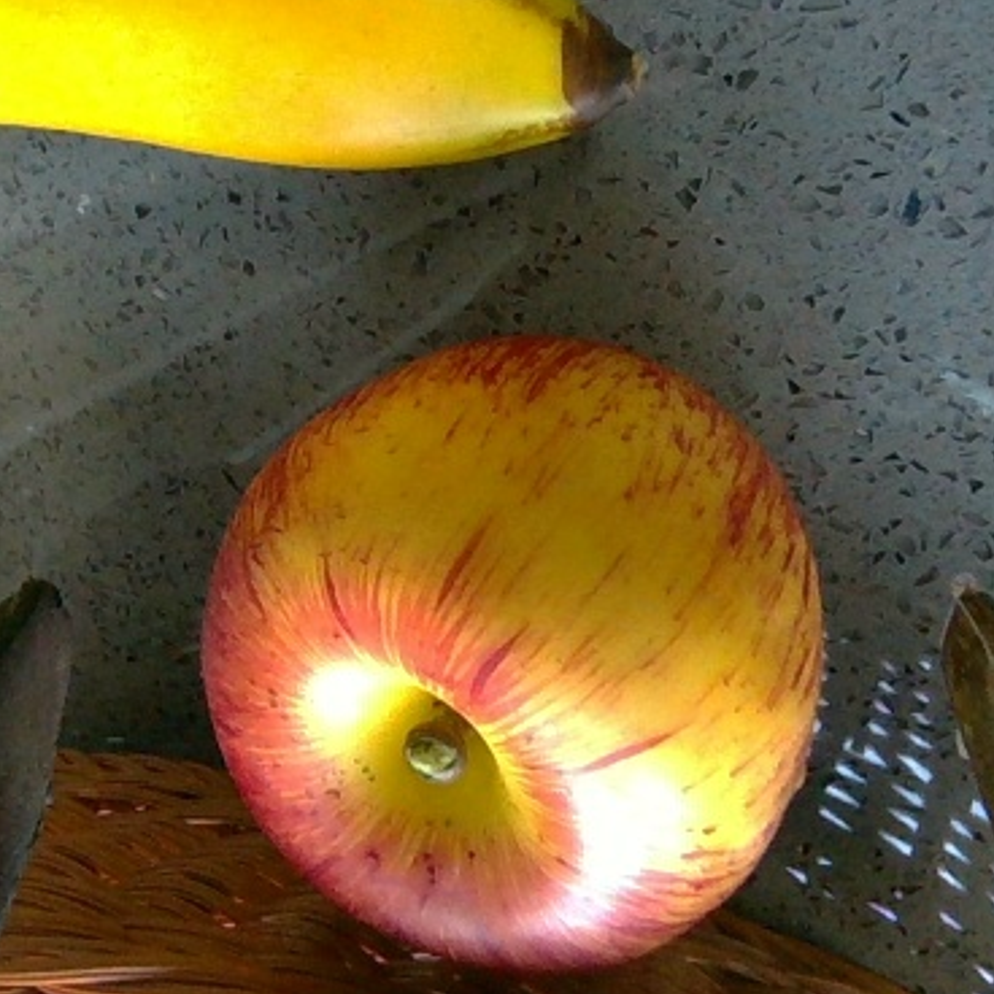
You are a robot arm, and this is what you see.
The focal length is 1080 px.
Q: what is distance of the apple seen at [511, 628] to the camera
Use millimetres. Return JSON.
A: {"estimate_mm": 102}
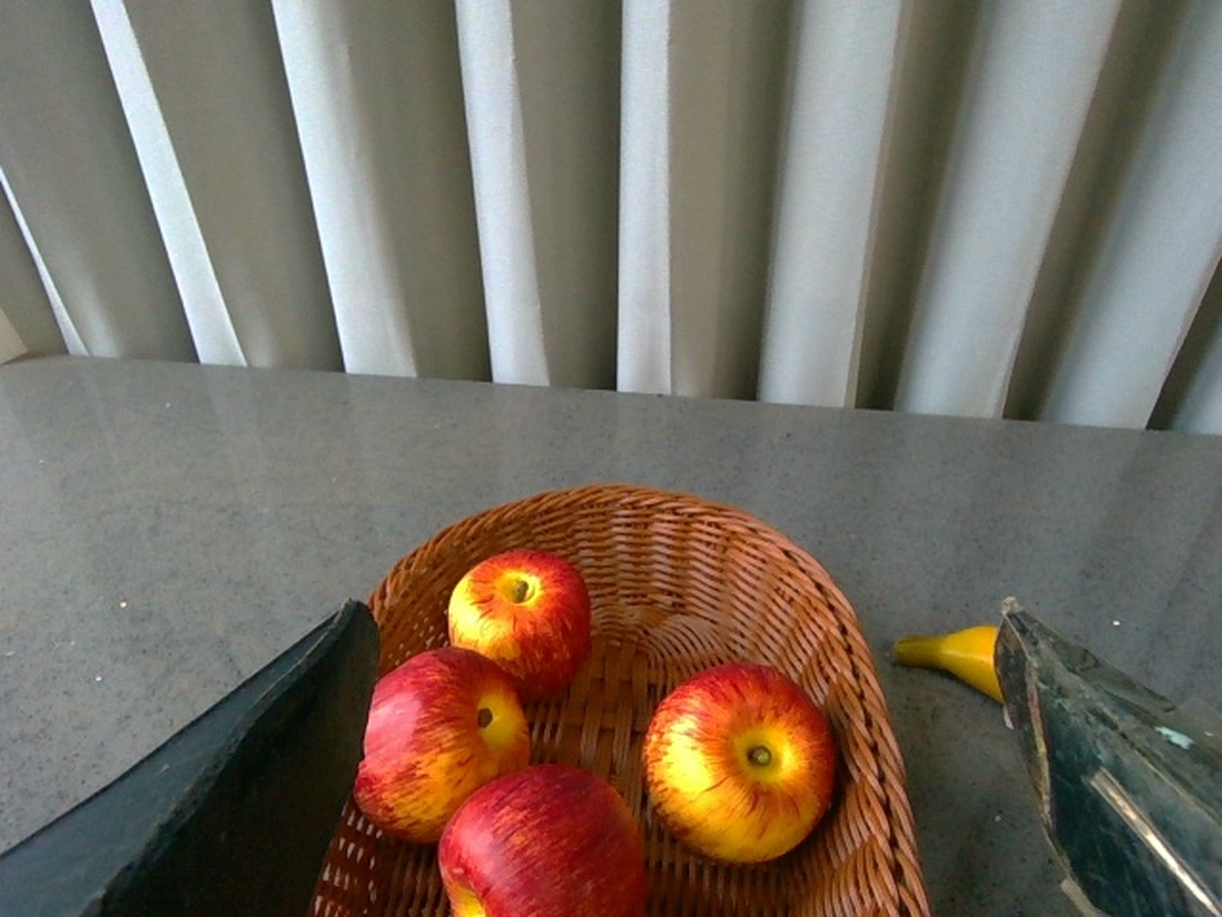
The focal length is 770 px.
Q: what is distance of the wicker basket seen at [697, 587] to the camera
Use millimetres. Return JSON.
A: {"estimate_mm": 429}
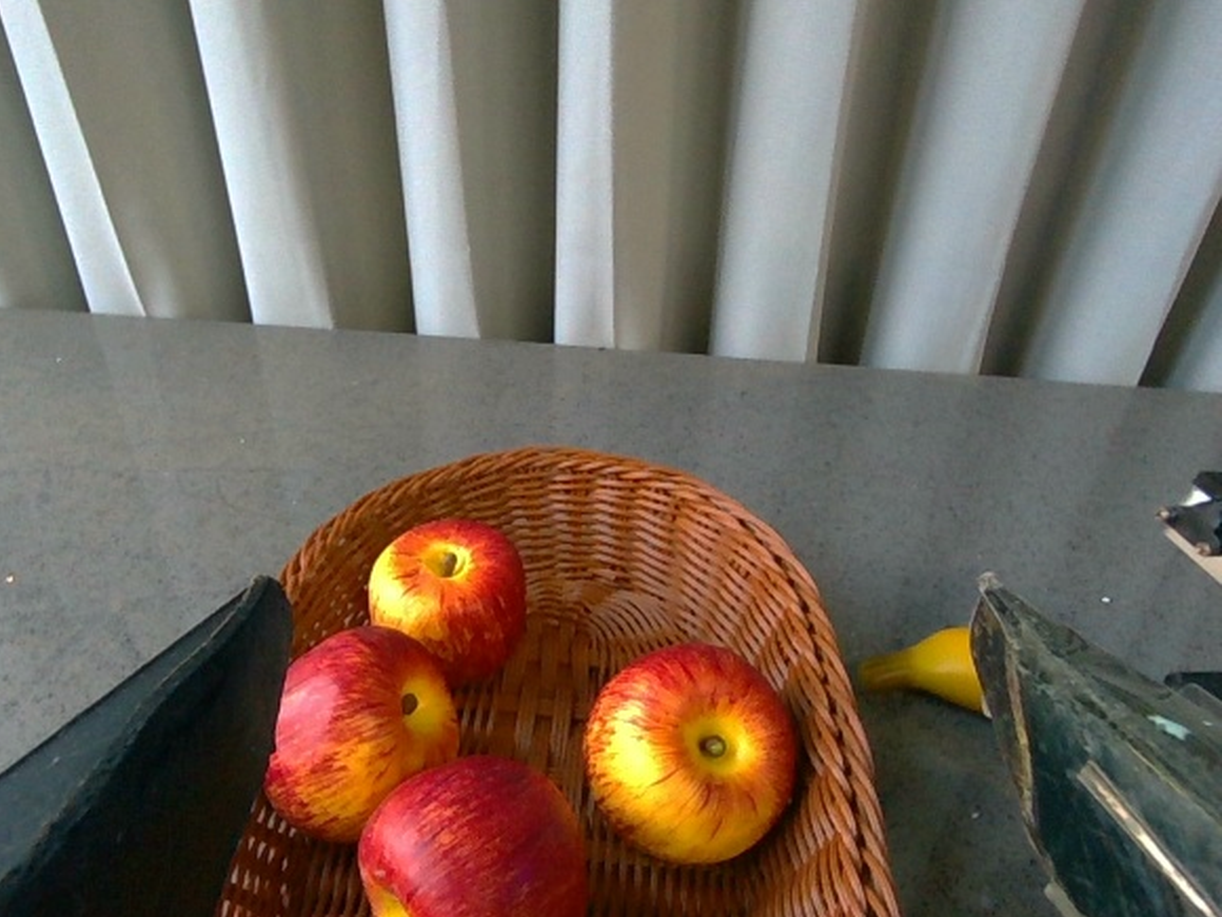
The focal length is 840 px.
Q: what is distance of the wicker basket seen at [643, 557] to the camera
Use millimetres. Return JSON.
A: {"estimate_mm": 429}
